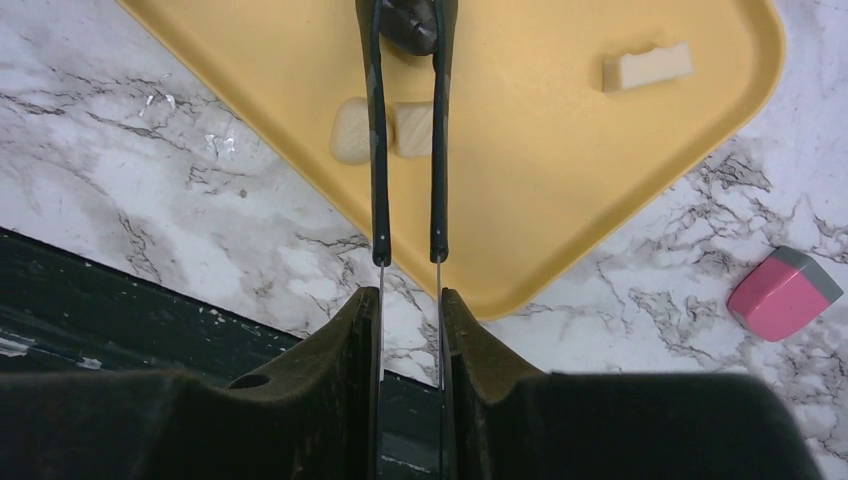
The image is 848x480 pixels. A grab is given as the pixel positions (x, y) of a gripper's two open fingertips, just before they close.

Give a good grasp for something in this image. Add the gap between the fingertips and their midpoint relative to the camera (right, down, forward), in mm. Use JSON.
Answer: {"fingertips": [[633, 25], [641, 104]], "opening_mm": 38, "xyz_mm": [106, -88, 216]}

